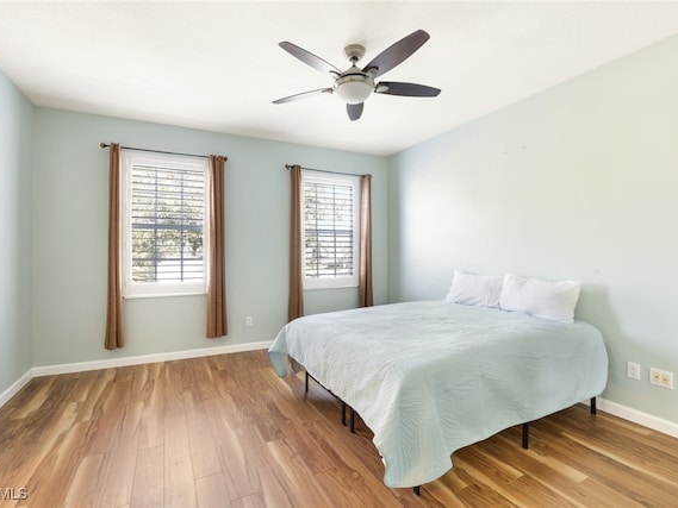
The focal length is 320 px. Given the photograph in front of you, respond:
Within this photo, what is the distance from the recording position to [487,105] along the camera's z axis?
129 inches

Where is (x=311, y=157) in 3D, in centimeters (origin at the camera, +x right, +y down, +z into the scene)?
(-38, -133, 441)

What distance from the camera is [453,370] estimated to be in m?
1.75

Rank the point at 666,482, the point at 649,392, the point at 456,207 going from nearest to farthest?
1. the point at 666,482
2. the point at 649,392
3. the point at 456,207

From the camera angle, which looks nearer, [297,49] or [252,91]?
[297,49]

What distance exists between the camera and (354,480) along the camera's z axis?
5.71ft

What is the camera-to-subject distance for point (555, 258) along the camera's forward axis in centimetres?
290

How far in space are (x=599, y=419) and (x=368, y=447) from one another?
1.80 meters

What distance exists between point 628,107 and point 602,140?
0.83 ft

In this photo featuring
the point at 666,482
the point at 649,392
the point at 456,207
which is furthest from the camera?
the point at 456,207

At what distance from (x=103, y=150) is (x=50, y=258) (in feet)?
4.02

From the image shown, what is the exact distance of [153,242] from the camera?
3513mm

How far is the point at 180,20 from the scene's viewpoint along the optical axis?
6.47ft

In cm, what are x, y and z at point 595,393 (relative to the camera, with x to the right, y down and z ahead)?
(186, 101, 241)

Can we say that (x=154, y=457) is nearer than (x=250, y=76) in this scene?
Yes

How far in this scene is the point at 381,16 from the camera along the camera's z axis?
1975 millimetres

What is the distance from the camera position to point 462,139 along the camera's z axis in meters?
3.78

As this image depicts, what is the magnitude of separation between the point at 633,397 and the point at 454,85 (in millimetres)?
2817

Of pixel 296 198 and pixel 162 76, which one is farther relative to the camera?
pixel 296 198

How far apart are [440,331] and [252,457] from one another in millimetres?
1458

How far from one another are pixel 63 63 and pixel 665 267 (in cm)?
462

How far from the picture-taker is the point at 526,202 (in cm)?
315

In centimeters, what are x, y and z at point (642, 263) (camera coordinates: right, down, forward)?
(218, 7, 240)
